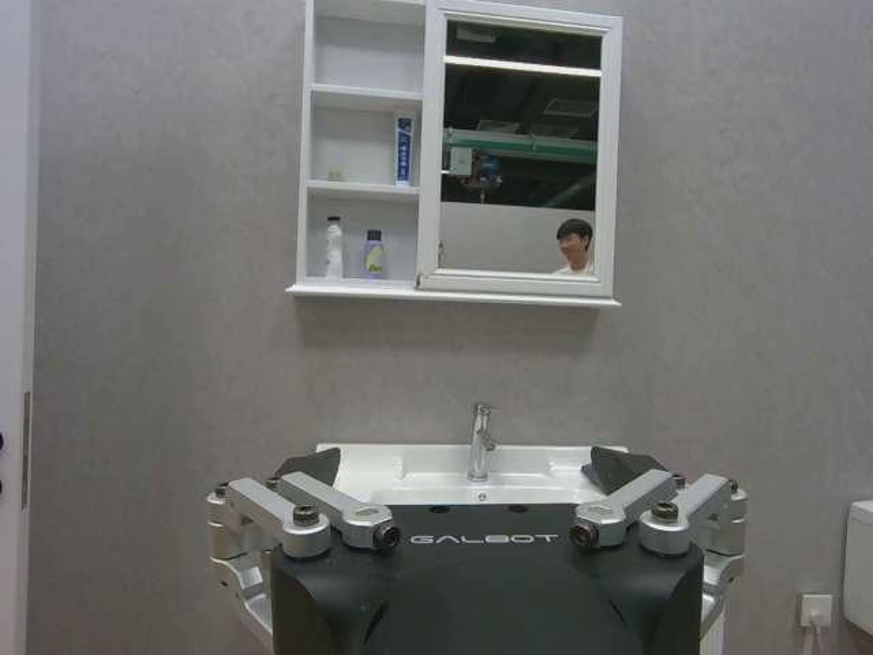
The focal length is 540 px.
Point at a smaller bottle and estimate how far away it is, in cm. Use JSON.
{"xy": [374, 249], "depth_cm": 125.9}
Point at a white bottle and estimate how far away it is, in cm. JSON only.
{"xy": [334, 232], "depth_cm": 124.9}
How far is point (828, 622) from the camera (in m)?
1.473
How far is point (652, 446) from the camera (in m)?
1.438
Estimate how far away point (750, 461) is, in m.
1.472
